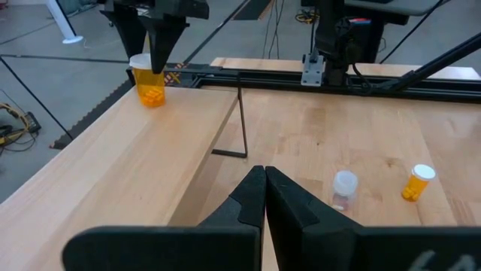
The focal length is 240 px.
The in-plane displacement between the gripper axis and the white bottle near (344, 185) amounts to fourteen centimetres to the right and thirteen centimetres down.
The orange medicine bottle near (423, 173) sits thirty-four centimetres from the camera.
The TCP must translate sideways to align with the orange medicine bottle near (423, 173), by twenty-five centimetres to the right.
